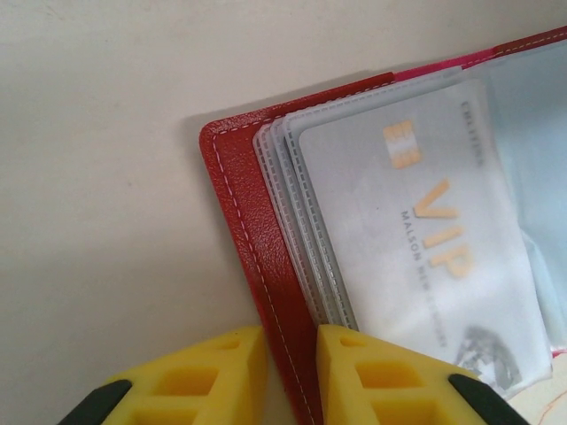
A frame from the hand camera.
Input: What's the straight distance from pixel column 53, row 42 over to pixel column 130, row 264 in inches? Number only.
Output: 2.3
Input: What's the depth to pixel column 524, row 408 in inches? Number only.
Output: 4.5
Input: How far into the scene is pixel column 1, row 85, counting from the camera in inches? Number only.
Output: 3.2
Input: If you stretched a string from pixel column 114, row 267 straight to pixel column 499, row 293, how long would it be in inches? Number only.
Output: 4.3
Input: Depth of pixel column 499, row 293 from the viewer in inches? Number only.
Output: 4.1
